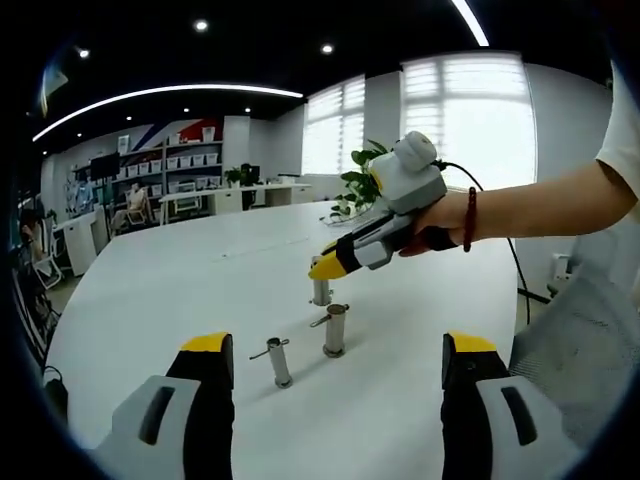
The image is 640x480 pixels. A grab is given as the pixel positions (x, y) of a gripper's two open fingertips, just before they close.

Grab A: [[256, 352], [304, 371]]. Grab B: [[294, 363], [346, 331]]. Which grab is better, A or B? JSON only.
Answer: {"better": "A", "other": "finger_hits_object"}

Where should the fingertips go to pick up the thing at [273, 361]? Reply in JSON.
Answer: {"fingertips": [[244, 378], [309, 349]]}

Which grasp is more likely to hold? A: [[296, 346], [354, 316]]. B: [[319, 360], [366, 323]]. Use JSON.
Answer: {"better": "A", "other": "slips"}

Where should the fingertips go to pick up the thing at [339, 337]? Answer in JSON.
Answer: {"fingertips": [[308, 322], [361, 341]]}

